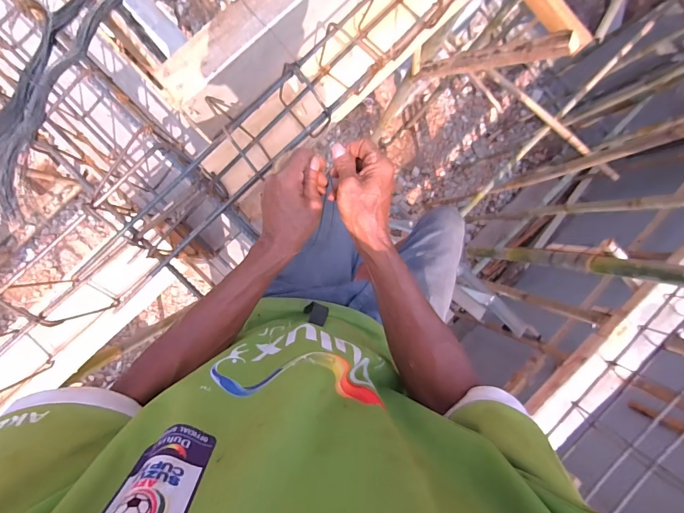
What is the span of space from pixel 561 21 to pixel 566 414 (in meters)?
1.195

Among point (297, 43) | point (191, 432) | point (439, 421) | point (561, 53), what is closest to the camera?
point (191, 432)

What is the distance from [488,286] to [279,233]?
2.294 metres

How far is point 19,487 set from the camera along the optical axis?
0.736 ft

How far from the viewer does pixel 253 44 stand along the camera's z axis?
0.601 metres

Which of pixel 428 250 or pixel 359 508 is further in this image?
pixel 428 250

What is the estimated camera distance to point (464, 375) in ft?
1.244

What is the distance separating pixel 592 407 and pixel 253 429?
53.54 inches

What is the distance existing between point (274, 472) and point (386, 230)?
265 millimetres

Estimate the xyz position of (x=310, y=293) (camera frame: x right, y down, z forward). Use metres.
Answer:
(-0.047, 0.054, 0.524)

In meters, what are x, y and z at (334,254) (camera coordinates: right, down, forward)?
(-0.012, -0.003, 0.566)

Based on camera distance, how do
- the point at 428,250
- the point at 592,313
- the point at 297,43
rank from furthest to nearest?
the point at 592,313, the point at 297,43, the point at 428,250

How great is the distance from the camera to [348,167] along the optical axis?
406mm

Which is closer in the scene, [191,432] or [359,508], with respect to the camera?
[359,508]

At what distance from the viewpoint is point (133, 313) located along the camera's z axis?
2.893 ft

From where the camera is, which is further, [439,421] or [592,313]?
[592,313]

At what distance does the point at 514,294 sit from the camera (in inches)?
89.42

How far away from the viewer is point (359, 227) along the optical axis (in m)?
0.393

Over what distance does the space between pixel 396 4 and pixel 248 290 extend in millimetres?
816

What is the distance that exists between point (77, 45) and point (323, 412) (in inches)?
25.73

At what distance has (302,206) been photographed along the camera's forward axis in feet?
1.316

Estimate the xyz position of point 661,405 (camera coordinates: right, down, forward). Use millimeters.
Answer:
(912, 426, 1015)

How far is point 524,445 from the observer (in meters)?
0.296
